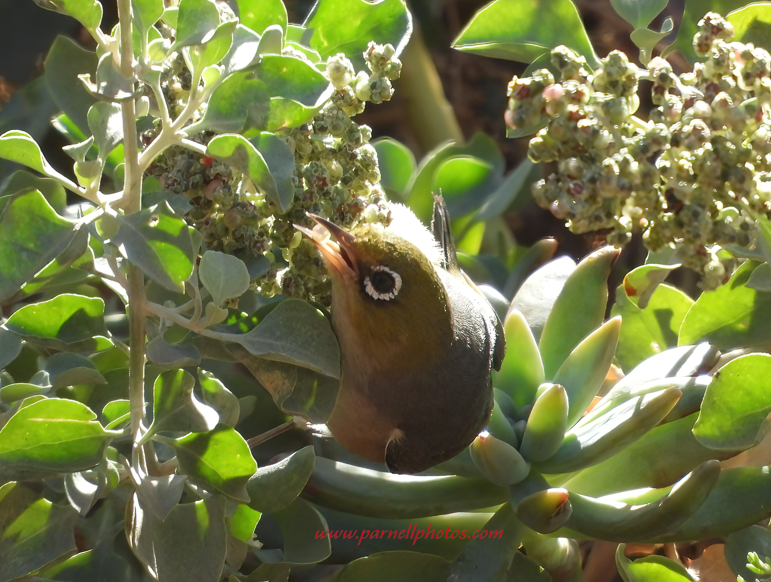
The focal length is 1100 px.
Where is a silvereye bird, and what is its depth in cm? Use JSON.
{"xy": [409, 342], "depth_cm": 22.8}
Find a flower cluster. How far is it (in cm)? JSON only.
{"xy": [314, 181], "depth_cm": 20.5}
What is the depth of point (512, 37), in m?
0.248
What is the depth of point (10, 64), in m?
0.294
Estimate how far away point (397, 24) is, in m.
0.229
